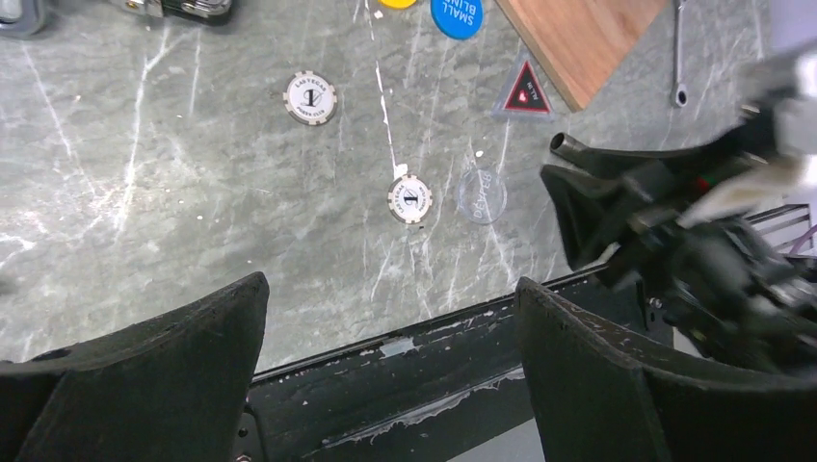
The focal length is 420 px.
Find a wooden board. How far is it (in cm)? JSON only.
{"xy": [580, 34], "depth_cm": 40.6}
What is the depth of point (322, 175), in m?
0.317
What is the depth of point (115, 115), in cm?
26.1
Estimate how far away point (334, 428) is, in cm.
32.4
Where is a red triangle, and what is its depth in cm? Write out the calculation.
Location: (526, 98)
Endpoints: (527, 111), (530, 66)
Apparent size = sqrt((530 - 527)^2 + (111 - 66)^2) = 45 px
Actual size: about 4.2 cm
Depth = focal length * actual size / apparent size = 420 * 4.2 / 45 = 39.2 cm
